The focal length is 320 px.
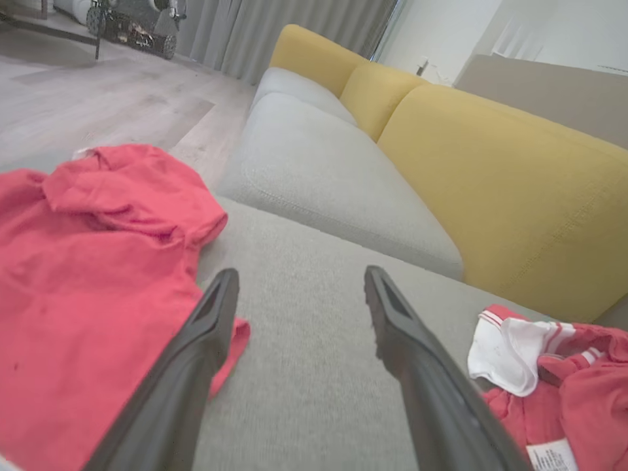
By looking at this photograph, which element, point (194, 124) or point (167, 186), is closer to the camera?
point (167, 186)

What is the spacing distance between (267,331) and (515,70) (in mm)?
1623

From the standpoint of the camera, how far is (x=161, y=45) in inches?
107.48

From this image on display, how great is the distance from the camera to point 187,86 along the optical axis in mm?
2306

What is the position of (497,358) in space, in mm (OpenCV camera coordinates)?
(185, 125, 322)

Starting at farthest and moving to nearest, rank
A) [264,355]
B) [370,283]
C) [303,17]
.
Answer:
1. [303,17]
2. [264,355]
3. [370,283]

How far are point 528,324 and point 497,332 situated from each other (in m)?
0.036

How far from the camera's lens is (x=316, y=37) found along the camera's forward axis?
8.672ft

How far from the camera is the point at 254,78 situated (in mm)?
3418

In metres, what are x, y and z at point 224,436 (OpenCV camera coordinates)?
(-0.052, 0.118, 0.178)

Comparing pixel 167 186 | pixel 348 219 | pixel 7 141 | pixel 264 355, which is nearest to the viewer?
pixel 264 355

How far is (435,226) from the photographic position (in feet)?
2.648

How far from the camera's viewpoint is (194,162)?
4.359 feet

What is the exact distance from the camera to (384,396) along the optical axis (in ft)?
0.812

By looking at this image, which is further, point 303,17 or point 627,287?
point 303,17

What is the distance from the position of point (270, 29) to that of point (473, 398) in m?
3.814

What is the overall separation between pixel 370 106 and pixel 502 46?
27.31 inches

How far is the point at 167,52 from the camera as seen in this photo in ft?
9.093

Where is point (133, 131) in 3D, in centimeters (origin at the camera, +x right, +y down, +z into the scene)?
(-76.1, -44.0, 132.5)

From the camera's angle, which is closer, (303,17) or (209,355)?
(209,355)

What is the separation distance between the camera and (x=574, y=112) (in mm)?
1050

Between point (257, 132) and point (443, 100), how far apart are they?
747 mm

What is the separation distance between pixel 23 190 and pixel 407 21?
3238 millimetres
